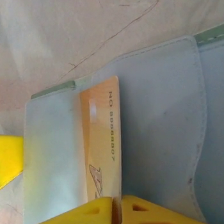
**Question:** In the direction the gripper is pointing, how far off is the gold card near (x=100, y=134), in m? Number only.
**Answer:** 0.024

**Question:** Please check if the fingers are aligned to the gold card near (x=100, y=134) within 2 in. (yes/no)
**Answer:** yes

